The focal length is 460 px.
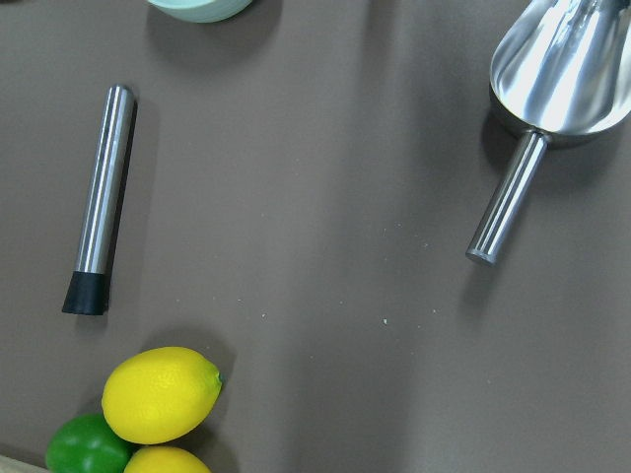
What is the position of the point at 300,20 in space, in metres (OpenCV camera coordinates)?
(-0.015, -0.190, 0.401)

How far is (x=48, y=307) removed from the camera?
1.352 feet

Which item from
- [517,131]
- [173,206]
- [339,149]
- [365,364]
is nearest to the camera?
[517,131]

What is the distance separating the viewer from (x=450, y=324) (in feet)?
1.104

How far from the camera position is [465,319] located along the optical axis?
33.5 cm

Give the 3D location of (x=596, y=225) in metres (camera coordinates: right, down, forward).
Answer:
(0.200, -0.007, 0.325)

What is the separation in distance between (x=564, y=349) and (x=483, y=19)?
0.858ft

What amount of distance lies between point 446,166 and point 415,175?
0.024m

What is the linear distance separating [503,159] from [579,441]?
8.08 inches

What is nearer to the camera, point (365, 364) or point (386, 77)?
point (365, 364)

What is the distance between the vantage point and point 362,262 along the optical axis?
35.7 centimetres

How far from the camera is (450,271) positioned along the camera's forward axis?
34.2 cm

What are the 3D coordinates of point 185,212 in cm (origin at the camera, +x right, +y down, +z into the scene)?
(-11.4, -2.0, 39.7)

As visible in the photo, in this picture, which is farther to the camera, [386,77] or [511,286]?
[386,77]

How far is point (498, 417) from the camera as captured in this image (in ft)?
1.052

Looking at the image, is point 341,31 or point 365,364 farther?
point 341,31

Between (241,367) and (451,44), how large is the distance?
31.0 cm

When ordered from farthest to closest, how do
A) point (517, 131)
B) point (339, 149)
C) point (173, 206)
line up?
point (173, 206), point (339, 149), point (517, 131)

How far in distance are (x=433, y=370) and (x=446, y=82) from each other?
0.224 meters

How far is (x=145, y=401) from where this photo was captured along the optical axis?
318 millimetres

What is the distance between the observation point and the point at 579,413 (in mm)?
310

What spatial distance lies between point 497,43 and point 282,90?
178 millimetres

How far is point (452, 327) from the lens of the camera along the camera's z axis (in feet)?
1.102
